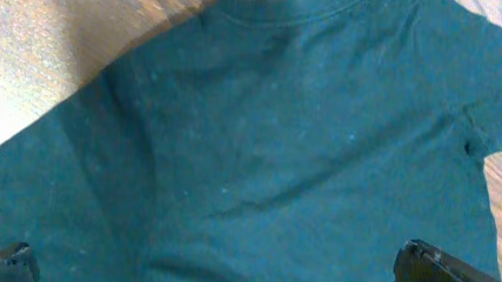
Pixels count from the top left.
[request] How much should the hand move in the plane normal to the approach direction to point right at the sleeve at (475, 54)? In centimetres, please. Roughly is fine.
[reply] The gripper should go 28 cm right and 4 cm down.
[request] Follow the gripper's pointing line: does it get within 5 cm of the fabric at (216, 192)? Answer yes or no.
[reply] No.
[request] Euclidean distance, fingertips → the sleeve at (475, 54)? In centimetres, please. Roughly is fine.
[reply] About 43 cm from the sleeve at (475, 54).
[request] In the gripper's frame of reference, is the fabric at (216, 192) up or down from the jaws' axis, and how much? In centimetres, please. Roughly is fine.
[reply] You'd move 10 cm down.
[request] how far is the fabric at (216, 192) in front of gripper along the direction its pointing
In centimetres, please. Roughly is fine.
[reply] I'd say 17 cm.
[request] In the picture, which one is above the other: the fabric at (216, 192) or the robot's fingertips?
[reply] In the picture, the fabric at (216, 192) is above the robot's fingertips.
